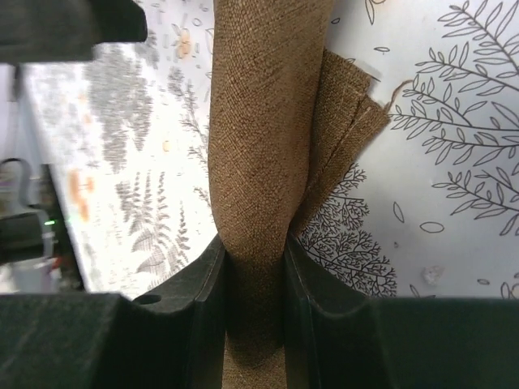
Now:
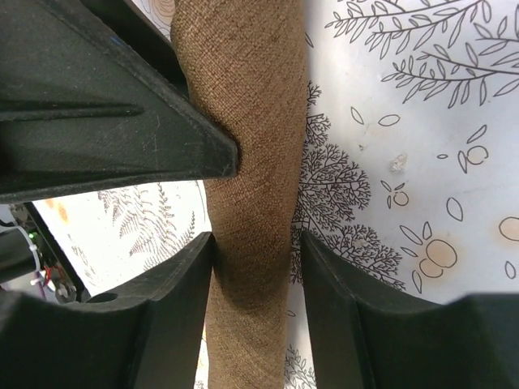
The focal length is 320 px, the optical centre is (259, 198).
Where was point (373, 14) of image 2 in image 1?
[437, 119]
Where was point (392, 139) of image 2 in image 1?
[431, 247]
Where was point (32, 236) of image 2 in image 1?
[52, 222]
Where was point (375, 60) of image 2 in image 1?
[429, 163]
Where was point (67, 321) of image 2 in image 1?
on the gripper
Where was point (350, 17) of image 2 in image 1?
[412, 115]
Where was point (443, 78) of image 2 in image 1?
[500, 203]
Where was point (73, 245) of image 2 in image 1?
[87, 243]
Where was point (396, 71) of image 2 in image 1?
[449, 181]
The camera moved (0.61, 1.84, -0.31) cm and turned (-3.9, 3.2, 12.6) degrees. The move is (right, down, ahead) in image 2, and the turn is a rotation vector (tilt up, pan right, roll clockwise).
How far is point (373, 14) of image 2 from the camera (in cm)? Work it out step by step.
Same point in image 1: (437, 119)
Lens distortion: small
Corrected for the turn = (437, 119) rotated by (3.9, -3.2, -12.6) degrees = (395, 63)
Disparity in y = 63 − 14 = 49 px
Pixels from centre = 63 − 198 = -135 px
Depth = (focal length × move down − pixels from centre × move ahead) / disparity = (320 × 1.84 − (-135) × (-0.31)) / 49 = (588.8 − 41.85) / 49 = 546.95 / 49 = 11.2 cm
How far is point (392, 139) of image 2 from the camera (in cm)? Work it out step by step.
Same point in image 1: (431, 247)
Lens distortion: small
Corrected for the turn = (431, 247) rotated by (3.9, -3.2, -12.6) degrees = (412, 189)
Disparity in y = 189 − 139 = 50 px
Pixels from centre = 189 − 198 = -9 px
Depth = (focal length × move down − pixels from centre × move ahead) / disparity = (320 × 1.84 − (-9) × (-0.31)) / 50 = (588.8 − 2.79) / 50 = 586.01 / 50 = 11.7 cm
